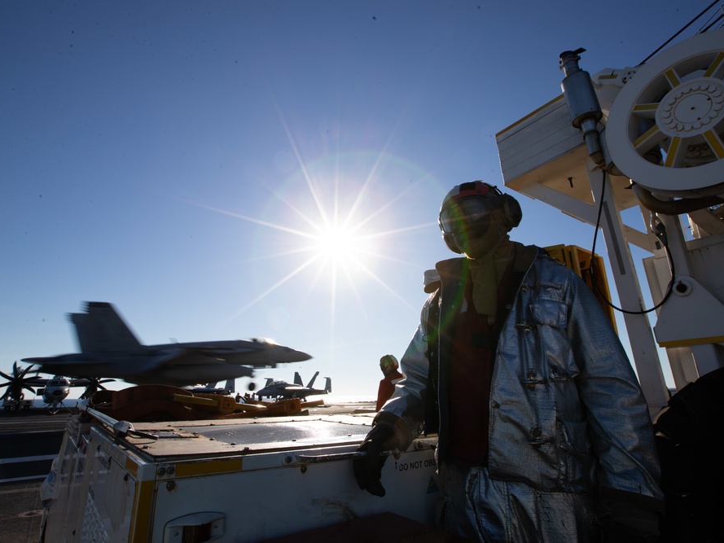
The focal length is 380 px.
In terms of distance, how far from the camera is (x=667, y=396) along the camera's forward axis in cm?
303

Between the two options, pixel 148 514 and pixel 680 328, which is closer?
pixel 148 514

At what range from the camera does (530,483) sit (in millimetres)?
1690

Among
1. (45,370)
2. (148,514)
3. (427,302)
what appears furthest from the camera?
(45,370)

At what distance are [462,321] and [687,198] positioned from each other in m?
2.06

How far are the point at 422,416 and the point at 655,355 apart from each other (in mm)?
2153

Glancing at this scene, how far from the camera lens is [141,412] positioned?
298 cm

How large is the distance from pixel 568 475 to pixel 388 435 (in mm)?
789

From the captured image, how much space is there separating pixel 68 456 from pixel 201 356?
15.9m

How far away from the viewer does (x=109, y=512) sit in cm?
153

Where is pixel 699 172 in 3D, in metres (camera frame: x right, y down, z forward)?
(2.23, -0.65, 2.59)

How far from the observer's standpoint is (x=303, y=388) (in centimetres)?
4196

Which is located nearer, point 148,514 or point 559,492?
point 148,514

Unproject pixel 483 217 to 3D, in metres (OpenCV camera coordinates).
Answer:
(0.66, -0.29, 2.09)

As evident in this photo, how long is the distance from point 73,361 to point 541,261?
69.2 feet

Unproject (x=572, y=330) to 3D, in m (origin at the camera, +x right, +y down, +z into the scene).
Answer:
(1.02, 0.28, 1.87)

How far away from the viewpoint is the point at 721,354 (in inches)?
107

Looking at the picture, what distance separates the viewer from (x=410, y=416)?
207 centimetres

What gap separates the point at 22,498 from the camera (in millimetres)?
7356

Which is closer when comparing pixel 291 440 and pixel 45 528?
pixel 291 440

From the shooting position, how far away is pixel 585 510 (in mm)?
1690

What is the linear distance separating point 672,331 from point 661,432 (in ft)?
2.83

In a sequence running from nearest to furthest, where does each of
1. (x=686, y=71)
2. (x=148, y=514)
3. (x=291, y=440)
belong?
(x=148, y=514) → (x=291, y=440) → (x=686, y=71)
